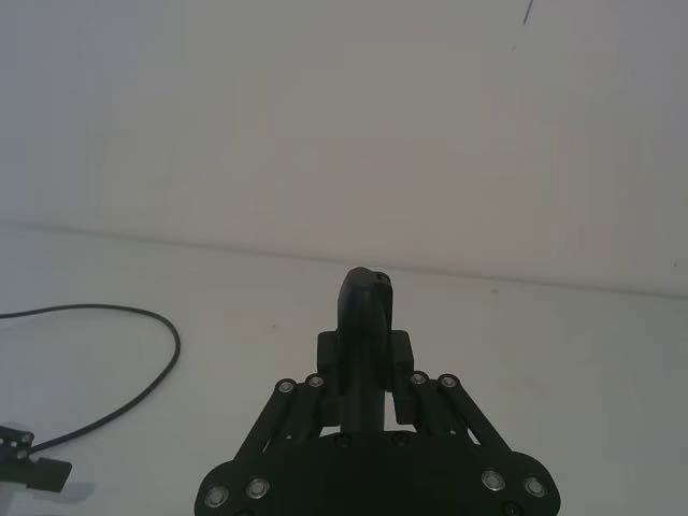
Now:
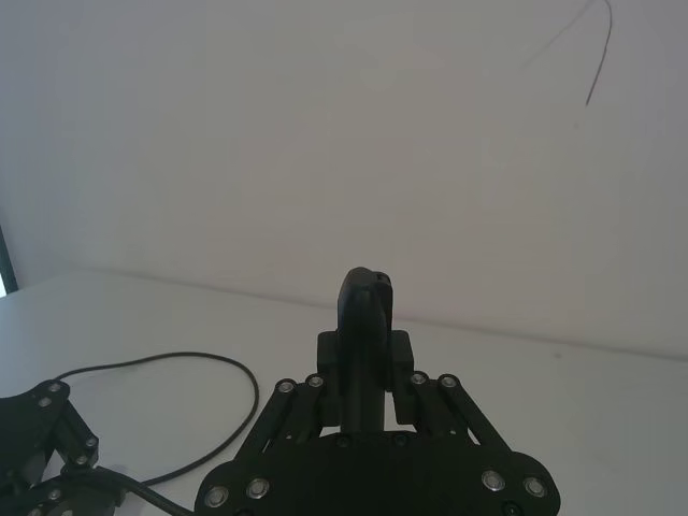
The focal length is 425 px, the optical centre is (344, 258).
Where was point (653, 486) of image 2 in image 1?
[570, 408]
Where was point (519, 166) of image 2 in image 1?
[455, 97]
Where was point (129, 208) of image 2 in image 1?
[33, 147]
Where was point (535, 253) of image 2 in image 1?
[471, 191]
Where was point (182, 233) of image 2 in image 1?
[97, 176]
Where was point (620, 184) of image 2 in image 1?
[554, 117]
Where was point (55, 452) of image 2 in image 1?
out of view
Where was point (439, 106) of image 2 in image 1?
[371, 30]
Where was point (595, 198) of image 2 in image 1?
[529, 132]
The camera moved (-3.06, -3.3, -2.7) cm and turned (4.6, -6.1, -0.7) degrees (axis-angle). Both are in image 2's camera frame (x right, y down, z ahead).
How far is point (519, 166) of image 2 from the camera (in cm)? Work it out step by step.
Same point in image 1: (455, 97)
Lens distortion: small
With the camera's turn undone = (455, 97) rotated by (-4.6, 6.1, 0.7) degrees = (503, 132)
Parallax in y = 132 - 166 = -34 px
Pixels from centre = 132 - 258 = -126 px
Depth = (focal length * move down - pixels from centre * move ahead) / parallax = (425 * (-3.3) - (-126) * (-2.7)) / (-34) = (-1402.5 - 340.2) / (-34) = -1742.7 / (-34) = 51.3 cm
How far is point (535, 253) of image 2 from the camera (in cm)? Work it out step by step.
Same point in image 1: (471, 191)
Lens distortion: small
With the camera's turn undone = (471, 191) rotated by (-4.6, 6.1, 0.7) degrees = (521, 226)
Parallax in y = 226 - 253 = -27 px
Pixels from centre = 226 - 258 = -32 px
Depth = (focal length * move down - pixels from centre * move ahead) / parallax = (425 * (-3.3) - (-32) * (-2.7)) / (-27) = (-1402.5 - 86.4) / (-27) = -1488.9 / (-27) = 55.1 cm
